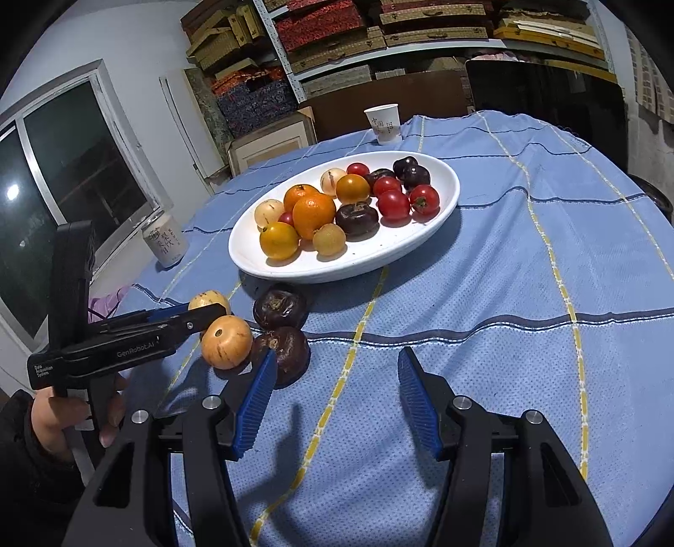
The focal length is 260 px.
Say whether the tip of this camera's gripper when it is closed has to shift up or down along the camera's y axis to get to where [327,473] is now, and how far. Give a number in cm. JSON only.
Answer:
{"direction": "down", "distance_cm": 6.2}

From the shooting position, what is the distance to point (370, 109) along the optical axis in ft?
1.498

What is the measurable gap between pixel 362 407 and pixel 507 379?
8.5cm

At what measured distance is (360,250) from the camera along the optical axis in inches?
9.03

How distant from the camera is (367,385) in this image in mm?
145

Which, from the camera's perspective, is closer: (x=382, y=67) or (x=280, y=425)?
(x=280, y=425)

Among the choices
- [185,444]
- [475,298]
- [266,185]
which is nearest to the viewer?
[185,444]

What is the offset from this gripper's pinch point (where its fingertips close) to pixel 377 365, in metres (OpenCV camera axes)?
(0.022, 0.011, 0.024)

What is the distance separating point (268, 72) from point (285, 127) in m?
0.629

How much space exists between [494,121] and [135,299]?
83.0cm

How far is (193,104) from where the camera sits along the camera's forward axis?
3.861 feet

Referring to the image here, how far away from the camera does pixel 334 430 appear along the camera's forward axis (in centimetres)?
13.0

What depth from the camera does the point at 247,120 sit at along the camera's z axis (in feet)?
4.620

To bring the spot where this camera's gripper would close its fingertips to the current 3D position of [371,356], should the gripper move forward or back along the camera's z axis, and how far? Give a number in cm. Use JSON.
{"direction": "forward", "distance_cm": 3.0}

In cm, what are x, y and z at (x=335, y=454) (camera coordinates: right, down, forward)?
(-0.2, 9.0, 11.9)

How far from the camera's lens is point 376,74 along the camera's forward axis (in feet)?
3.392

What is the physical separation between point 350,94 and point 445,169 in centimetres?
123.8

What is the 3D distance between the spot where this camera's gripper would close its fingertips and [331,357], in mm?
40

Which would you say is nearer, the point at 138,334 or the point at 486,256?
the point at 138,334

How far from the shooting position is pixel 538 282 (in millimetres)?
148

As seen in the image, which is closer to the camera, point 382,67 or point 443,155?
point 443,155

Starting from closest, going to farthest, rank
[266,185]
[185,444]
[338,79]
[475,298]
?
1. [185,444]
2. [475,298]
3. [266,185]
4. [338,79]

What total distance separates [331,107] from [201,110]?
2.960 ft

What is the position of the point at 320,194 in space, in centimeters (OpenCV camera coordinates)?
(-1.8, -8.9, 24.0)

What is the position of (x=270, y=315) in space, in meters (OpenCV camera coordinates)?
(-0.051, 0.022, 0.189)

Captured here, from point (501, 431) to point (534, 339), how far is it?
9.0 cm

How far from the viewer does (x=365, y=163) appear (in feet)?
1.127
